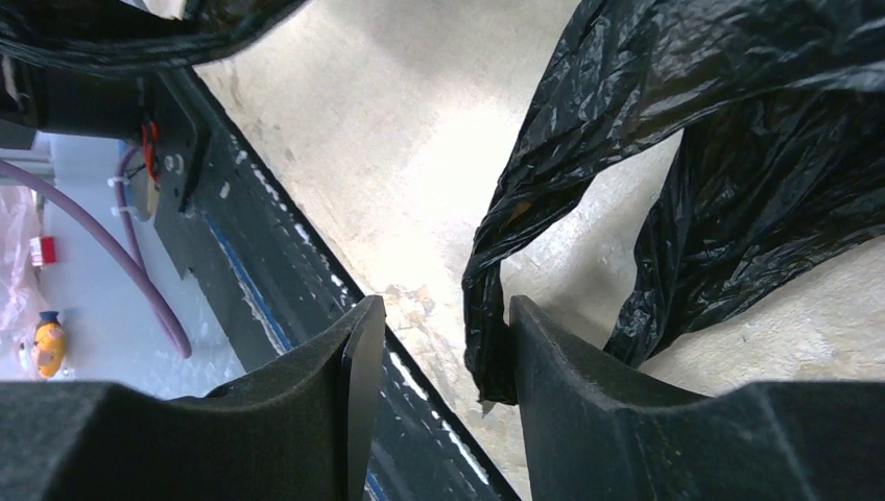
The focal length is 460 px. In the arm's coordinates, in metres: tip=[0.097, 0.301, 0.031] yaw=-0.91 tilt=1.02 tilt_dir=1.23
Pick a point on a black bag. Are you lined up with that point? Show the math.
Black bag: pixel (757, 72)
Spot straight below the gripper: (486, 295)
Error right in the image ≈ 0.087 m
Error up in the image ≈ 0.053 m
Image right, in the arm's axes = (cos(yaw), sin(yaw)) = (cos(-0.91), sin(-0.91)) = (0.614, -0.790)
Image up, in the arm's axes = (-sin(yaw), cos(yaw)) = (0.790, 0.614)
Move = error right × image right + error up × image up = 0.087 × (0.614, -0.790) + 0.053 × (0.790, 0.614) = (0.095, -0.036) m
Goal = tip + move = (0.097, 0.301) + (0.095, -0.036) = (0.192, 0.265) m
Length of the move = √(0.095² + (-0.036)²) = 0.102 m
Lined up (within 0.02 m)? 0.102 ≥ 0.02, so no
